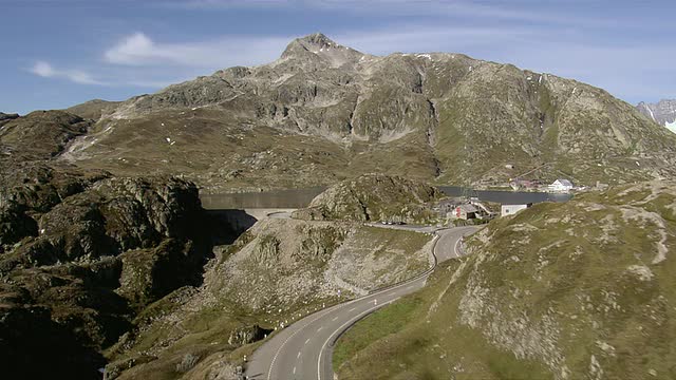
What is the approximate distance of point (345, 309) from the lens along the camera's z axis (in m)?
72.2

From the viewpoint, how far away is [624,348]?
4012cm

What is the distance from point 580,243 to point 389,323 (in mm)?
24099

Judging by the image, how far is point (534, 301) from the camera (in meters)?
46.2

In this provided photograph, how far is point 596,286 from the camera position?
4556 cm

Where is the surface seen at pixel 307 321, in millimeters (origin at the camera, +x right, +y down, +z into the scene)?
(-4355, 19025, 69500)

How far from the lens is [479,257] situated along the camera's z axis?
55.4 metres

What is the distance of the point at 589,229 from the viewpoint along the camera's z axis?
179 feet

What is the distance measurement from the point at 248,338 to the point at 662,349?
5659cm

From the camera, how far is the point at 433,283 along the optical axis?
7019 centimetres

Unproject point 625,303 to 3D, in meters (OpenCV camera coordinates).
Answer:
(26.19, 10.33, 43.72)

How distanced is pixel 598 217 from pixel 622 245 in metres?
6.35

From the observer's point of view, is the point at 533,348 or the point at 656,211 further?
the point at 656,211

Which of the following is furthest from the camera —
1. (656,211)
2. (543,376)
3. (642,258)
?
(656,211)

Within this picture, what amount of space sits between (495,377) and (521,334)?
5.48 metres

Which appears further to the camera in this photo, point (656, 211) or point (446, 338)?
point (656, 211)

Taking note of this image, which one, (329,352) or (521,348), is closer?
(521,348)

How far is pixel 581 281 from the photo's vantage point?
46.8 metres

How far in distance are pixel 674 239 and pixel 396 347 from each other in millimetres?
32030

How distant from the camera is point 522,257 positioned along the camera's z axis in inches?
2055

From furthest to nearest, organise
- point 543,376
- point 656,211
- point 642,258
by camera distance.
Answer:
point 656,211, point 642,258, point 543,376

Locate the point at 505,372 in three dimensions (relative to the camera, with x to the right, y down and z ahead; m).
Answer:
(14.43, 15.70, 41.41)

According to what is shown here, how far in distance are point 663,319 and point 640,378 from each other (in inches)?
279
